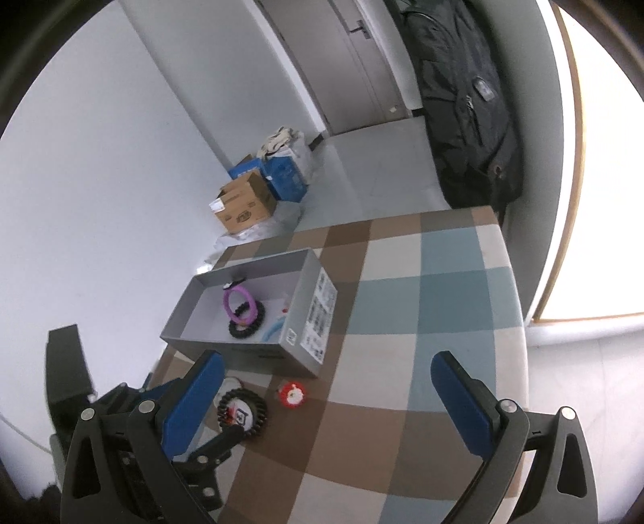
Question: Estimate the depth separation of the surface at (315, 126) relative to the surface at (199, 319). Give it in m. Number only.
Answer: 1.88

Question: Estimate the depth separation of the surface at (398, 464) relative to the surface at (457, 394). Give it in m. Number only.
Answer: 0.05

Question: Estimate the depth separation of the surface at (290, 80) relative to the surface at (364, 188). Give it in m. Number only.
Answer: 0.52

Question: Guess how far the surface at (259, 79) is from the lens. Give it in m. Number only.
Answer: 1.43

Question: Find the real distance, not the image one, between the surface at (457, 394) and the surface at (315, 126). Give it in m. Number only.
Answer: 2.64

